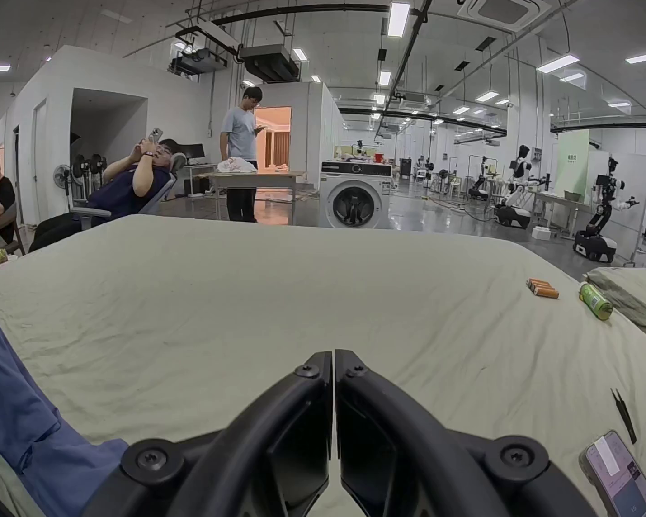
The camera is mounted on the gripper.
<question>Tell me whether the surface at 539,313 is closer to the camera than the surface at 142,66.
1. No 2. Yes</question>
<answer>2</answer>
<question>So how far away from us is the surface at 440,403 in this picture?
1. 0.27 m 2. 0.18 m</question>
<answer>1</answer>
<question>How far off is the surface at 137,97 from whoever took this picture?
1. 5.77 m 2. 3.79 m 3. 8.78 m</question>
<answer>2</answer>
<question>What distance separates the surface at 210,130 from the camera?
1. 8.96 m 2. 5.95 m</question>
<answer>2</answer>
